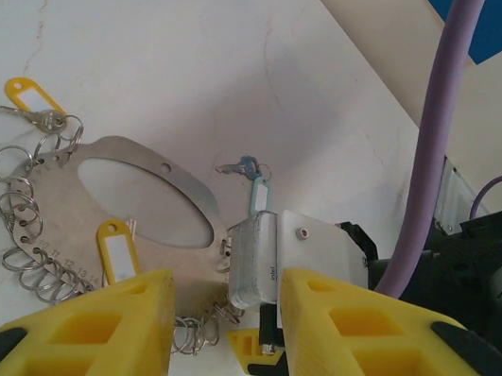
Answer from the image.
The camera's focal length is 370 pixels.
Which way, left or right in the image, would the pale teal key seen at (245, 170) be shoved if the yellow-tagged key seen at (31, 102) were pushed straight into it?

Right.

The yellow-tagged key seen at (31, 102) lands on which side, right or left, if the image is flipped top-to-bottom?

Left.

